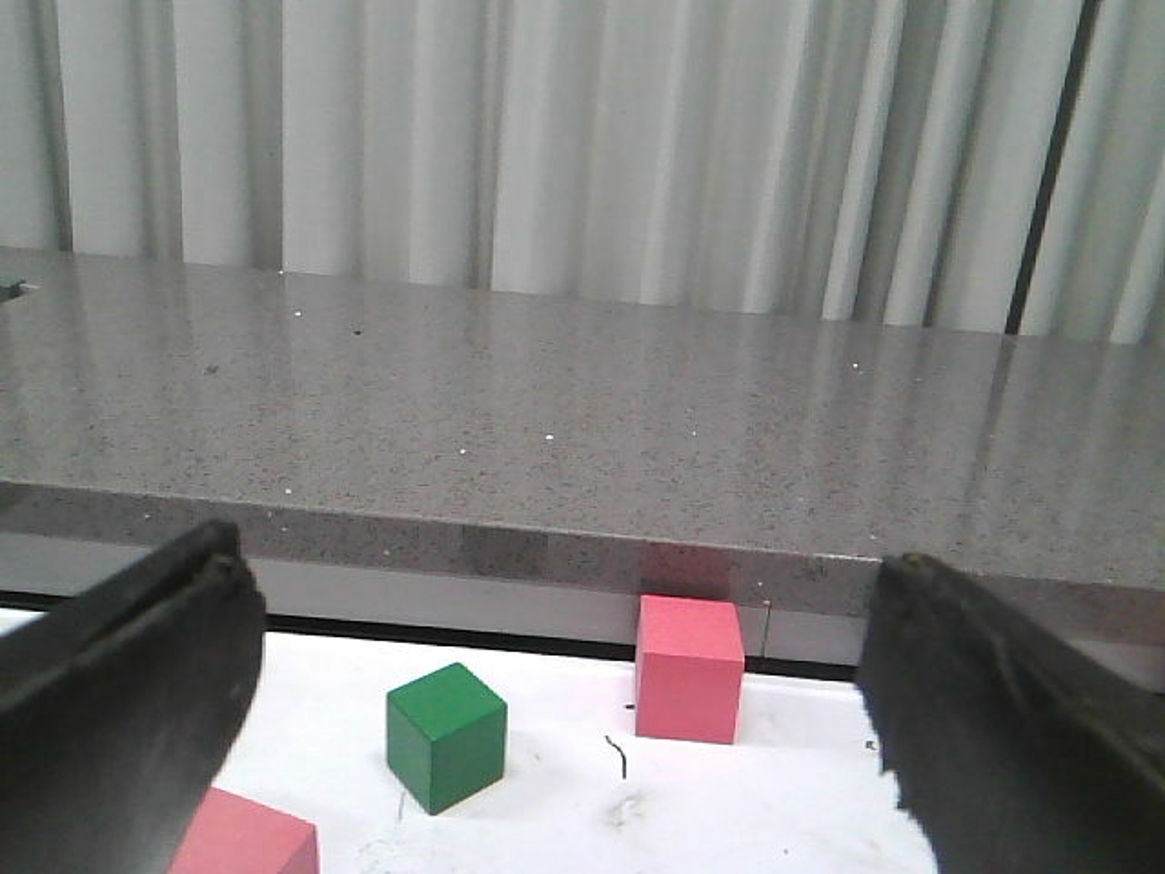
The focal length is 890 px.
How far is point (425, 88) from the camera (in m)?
1.08
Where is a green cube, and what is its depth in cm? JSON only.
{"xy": [446, 718], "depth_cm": 47.1}
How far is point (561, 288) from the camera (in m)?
1.19
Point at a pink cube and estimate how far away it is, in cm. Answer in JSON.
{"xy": [688, 650], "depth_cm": 52.3}
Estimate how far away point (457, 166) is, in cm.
114.4
